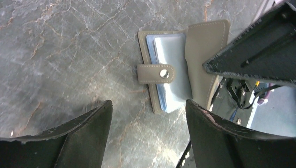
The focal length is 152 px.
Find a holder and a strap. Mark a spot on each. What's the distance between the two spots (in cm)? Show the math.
Holder: pixel (174, 55), depth ≈ 19.2 cm
Strap: pixel (150, 73), depth ≈ 16.7 cm
Difference across the image ≈ 3.9 cm
Depth difference = 19.2 − 16.7 = 2.5 cm
Total distance = √(difference across the image² + depth difference²) = √(3.9² + 2.5²) = 4.6 cm
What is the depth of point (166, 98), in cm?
18.4
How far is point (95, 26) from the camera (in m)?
0.159
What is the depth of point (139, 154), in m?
0.174
